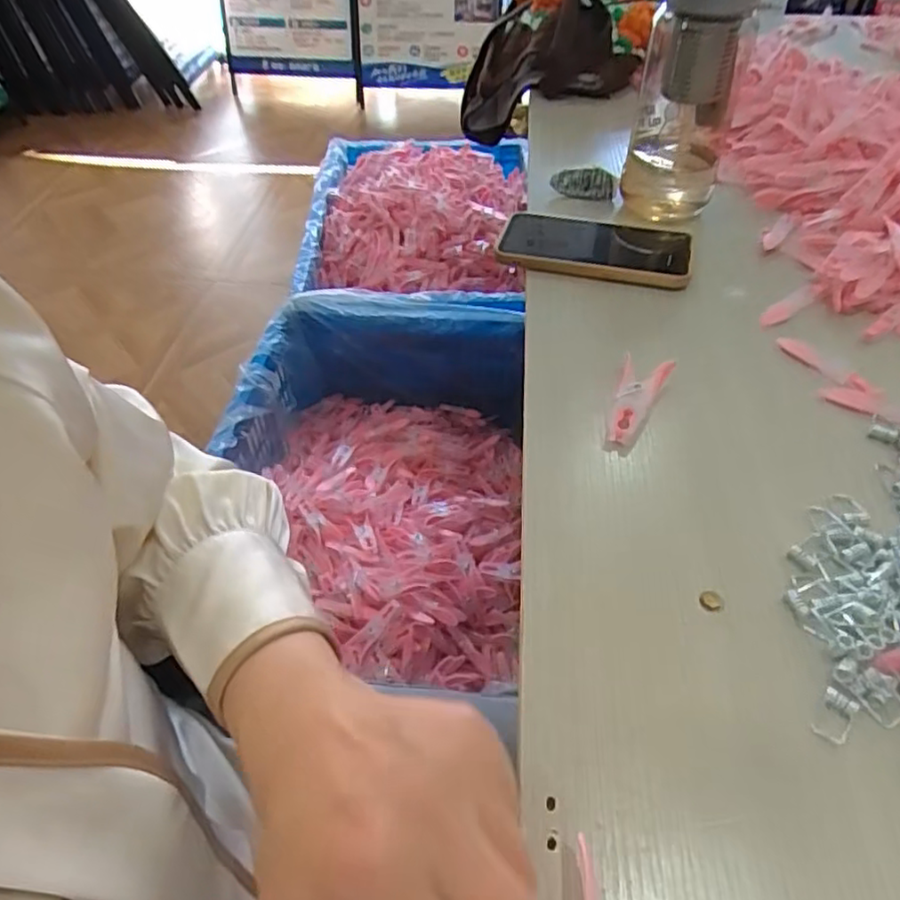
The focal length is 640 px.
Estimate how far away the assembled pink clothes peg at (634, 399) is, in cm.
40.8
